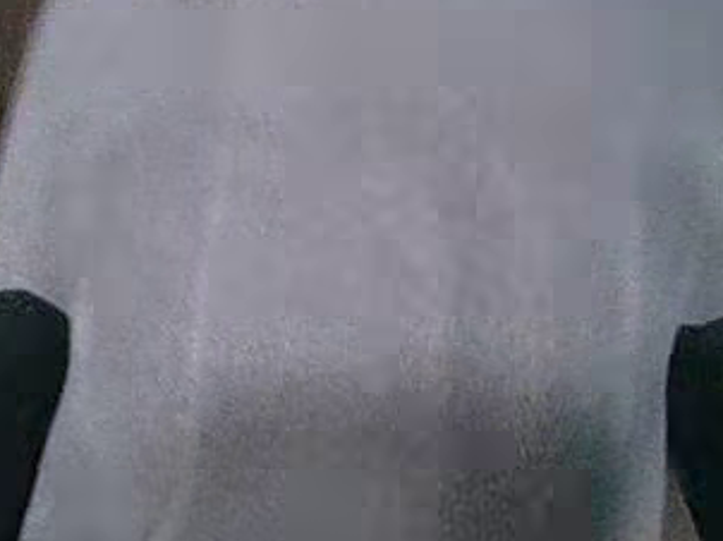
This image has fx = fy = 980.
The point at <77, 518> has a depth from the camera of 8.3 cm.
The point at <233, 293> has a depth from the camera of 8.1 cm.
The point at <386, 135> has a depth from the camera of 8.7 cm.
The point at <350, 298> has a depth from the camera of 8.1 cm.
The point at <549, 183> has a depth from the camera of 9.1 cm.
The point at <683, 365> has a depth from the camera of 9.7 cm.
